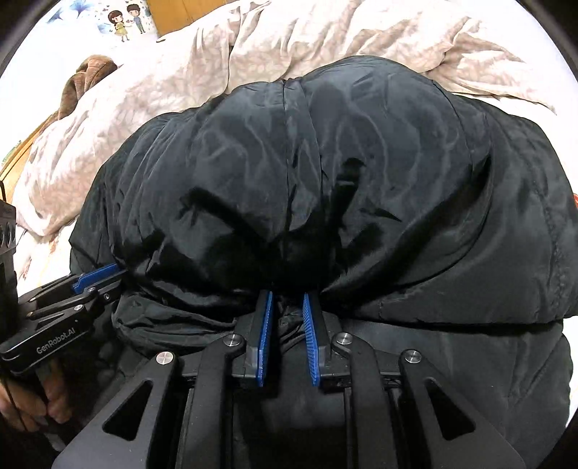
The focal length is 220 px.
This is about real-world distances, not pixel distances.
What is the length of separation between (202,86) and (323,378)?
18.95 inches

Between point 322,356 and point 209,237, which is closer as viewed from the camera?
point 322,356

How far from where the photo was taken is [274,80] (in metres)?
0.352

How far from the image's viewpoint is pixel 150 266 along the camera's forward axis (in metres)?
0.111

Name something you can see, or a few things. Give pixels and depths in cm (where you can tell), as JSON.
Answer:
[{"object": "jacket", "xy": [325, 180], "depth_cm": 9.5}, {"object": "crumpled pale pink duvet", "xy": [289, 47]}, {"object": "brown garment", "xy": [86, 76]}]

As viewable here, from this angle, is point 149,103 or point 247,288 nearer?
point 247,288

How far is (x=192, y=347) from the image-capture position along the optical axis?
99 millimetres

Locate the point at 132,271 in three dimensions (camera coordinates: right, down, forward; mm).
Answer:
(-103, 19, 121)

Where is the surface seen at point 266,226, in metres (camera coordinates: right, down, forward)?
(-0.009, -0.007, 0.097)

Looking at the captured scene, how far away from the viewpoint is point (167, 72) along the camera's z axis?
0.908 ft

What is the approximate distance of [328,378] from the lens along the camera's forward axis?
63 millimetres

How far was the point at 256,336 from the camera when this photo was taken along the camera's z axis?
0.078 metres

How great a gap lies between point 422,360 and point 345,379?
2.8 cm

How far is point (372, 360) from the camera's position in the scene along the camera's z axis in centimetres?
6.3

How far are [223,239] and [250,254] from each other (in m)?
0.014

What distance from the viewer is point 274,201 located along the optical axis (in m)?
0.097

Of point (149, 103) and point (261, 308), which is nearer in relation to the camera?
point (261, 308)

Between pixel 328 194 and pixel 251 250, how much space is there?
0.044 meters
